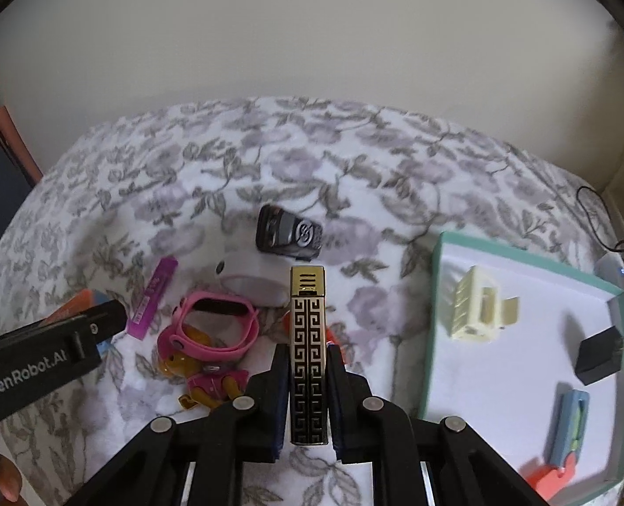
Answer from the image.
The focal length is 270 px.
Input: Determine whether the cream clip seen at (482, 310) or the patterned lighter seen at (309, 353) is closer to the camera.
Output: patterned lighter
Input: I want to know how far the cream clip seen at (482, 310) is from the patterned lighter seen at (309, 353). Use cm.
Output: 14.1
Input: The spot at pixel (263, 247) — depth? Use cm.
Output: 17.6
